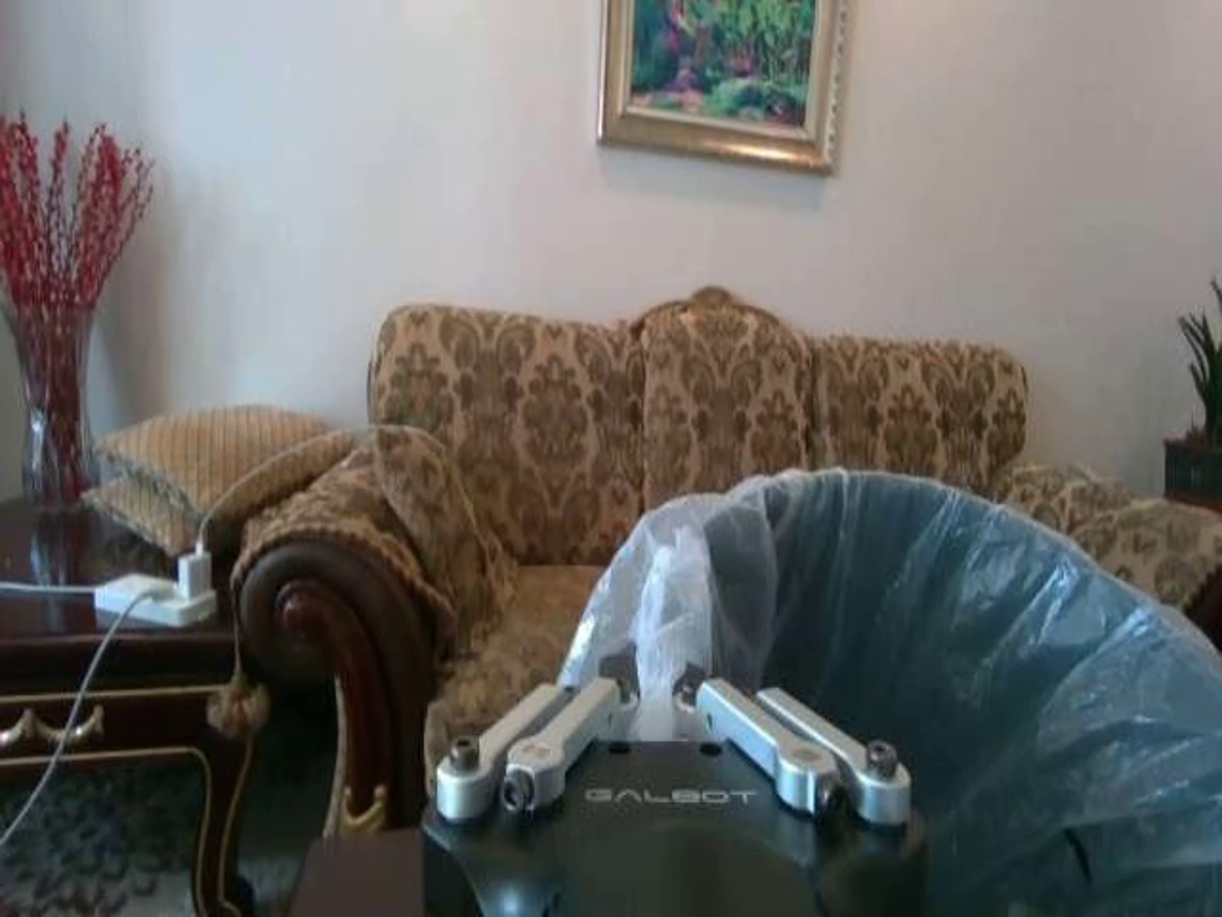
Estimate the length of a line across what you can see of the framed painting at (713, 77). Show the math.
Physical size ≈ 79.4 cm
Opposite edges: (602, 69), (838, 87)
Size in pixels = sqrt((838 - 602)^2 + (87 - 69)^2) = 237 px
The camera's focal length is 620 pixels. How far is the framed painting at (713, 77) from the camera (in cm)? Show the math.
Distance from the camera = focal length * physical size / size in pixels = 620 * 79.4 / 237 = 207.7 cm
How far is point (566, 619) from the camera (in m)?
1.403
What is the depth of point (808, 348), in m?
1.931
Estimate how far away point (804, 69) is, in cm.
205.2
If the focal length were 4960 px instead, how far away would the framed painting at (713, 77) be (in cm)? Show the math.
Distance from the camera = focal length * physical size / size in pixels = 4960 * 79.4 / 237 = 1661.7 cm
